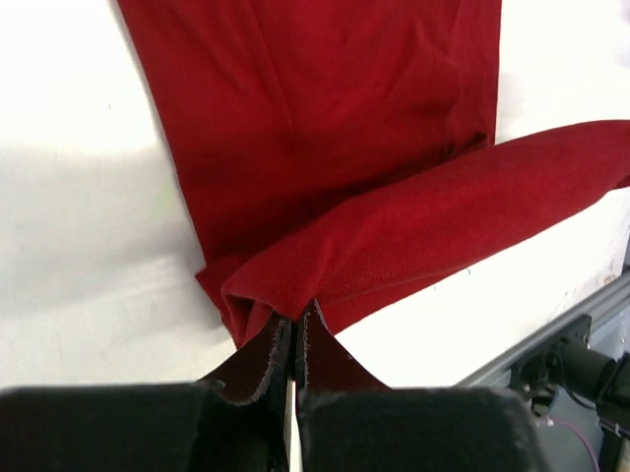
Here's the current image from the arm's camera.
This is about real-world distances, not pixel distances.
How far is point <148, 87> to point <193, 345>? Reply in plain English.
My estimate is 14.0 cm.
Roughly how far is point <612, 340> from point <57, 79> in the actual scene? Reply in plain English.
The distance is about 84.7 cm.
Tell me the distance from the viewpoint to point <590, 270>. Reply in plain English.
It's roughly 55.5 cm from the lens.
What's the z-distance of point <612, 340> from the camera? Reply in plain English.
Roughly 67.2 cm.
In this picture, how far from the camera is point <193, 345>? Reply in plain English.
Estimated at 22.2 cm.
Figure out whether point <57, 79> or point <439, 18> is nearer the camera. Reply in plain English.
Point <57, 79> is nearer.
